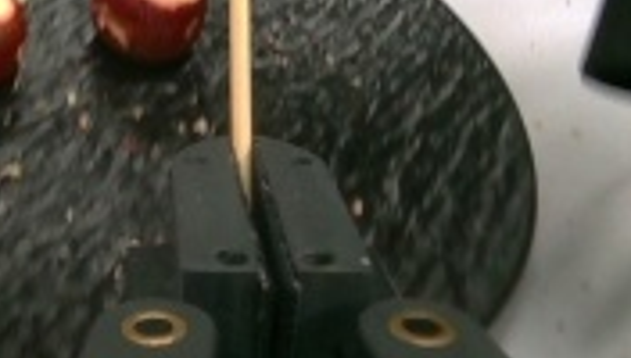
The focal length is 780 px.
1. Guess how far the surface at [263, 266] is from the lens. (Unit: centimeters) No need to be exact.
The estimated depth of the surface at [263, 266] from the camera is 8 cm.
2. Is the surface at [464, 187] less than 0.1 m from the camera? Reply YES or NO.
NO.
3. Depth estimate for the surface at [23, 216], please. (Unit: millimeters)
The estimated depth of the surface at [23, 216] from the camera is 161 mm.
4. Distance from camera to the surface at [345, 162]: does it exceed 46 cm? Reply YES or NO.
NO.
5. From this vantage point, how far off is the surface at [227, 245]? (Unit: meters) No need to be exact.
The distance from the camera to the surface at [227, 245] is 0.08 m.
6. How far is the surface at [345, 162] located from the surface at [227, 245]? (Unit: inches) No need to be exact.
distance from the surface at [345, 162] to the surface at [227, 245] is roughly 5 in
